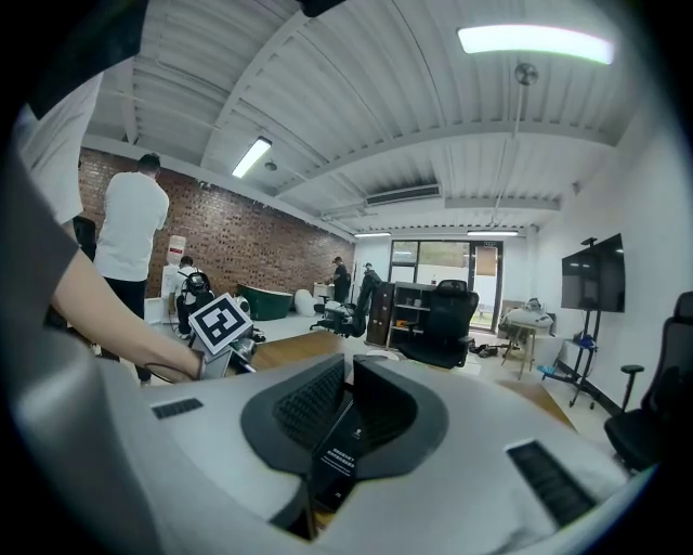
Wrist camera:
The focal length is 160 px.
What distance separates pixel (388, 228) from the camera (cm)? 506 cm
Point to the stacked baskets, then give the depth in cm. not in view
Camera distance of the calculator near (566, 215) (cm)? not in view
